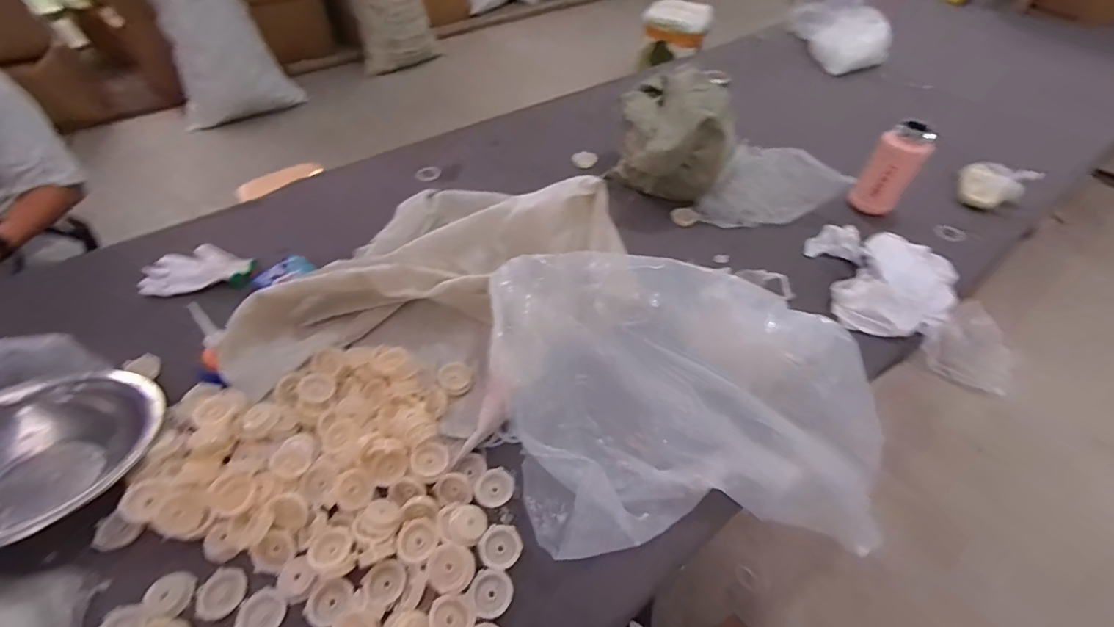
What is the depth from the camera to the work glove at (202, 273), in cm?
97.4
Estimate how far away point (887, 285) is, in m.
0.931
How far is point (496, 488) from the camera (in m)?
0.688
